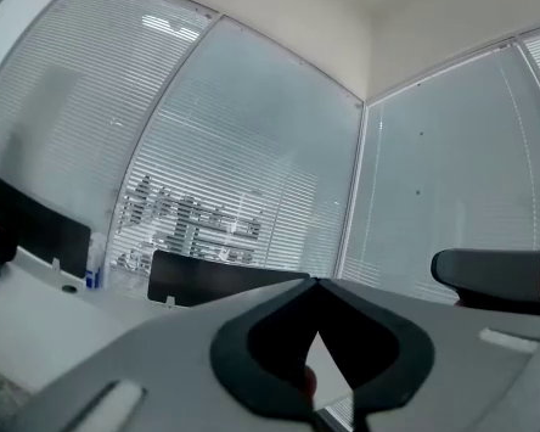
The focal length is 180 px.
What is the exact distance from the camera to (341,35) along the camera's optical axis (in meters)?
1.013

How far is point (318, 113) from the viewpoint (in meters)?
0.999

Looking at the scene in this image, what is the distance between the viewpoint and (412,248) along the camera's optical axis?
0.692 meters

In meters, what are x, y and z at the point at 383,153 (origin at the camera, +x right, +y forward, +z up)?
(0.687, 0.934, 0.377)

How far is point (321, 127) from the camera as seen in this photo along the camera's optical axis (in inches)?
39.96

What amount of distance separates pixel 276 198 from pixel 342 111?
0.782 metres

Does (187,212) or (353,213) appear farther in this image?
(353,213)

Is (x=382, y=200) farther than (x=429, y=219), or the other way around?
(x=382, y=200)

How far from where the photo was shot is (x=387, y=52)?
95.9 centimetres

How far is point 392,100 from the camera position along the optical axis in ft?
2.977

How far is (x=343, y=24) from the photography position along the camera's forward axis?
101.1 centimetres

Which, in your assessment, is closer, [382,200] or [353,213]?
[382,200]

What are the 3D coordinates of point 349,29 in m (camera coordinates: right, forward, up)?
(0.606, 1.036, 1.663)

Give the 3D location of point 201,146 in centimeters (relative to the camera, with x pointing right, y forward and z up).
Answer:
(-32.2, 80.7, 30.4)

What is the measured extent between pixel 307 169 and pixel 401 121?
680 millimetres

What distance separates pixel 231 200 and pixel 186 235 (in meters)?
0.253

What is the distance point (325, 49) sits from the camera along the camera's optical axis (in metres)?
0.975

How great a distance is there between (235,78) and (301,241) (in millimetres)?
947

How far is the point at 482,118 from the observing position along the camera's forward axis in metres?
0.395

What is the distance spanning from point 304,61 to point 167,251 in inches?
52.03

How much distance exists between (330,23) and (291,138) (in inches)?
46.16
